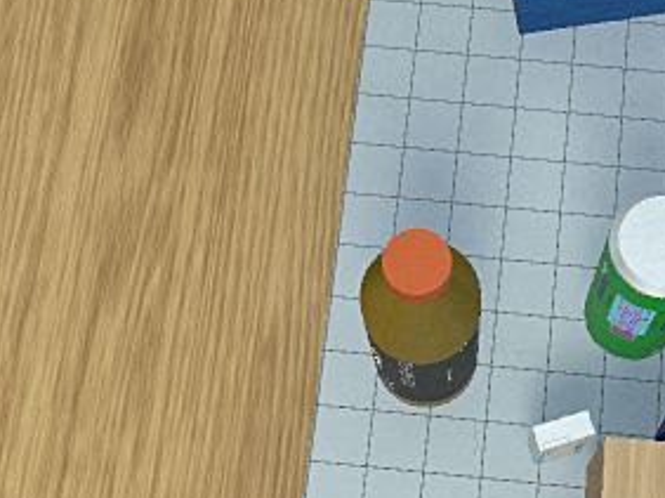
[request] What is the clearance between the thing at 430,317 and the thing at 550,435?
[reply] 4.5 centimetres
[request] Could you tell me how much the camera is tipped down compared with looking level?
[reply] 71 deg
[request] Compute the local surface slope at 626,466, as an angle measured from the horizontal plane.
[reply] 0 deg
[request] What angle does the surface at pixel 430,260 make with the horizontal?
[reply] 0 deg
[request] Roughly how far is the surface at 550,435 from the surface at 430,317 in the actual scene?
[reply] 11.8 centimetres
